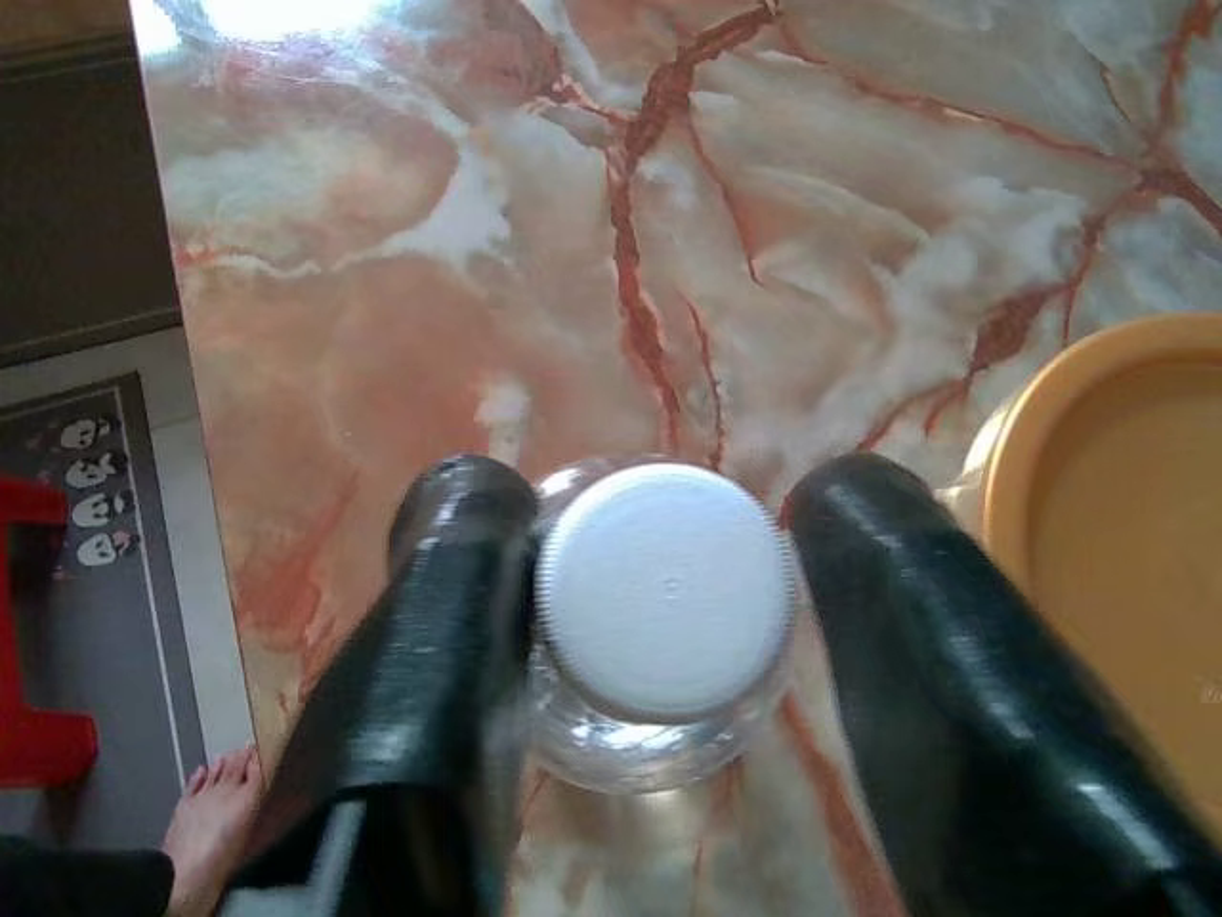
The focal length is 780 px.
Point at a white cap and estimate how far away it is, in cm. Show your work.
Location: (663, 591)
Endpoints: (665, 465), (665, 721)
Size in pixels = 721 - 465 = 256 px
True size: about 3.0 cm
Distance = focal length * true size / size in pixels = 780 * 3.0 / 256 = 9.1 cm
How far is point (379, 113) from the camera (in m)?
0.27
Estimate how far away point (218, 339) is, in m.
0.24
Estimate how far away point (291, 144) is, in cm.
26.2
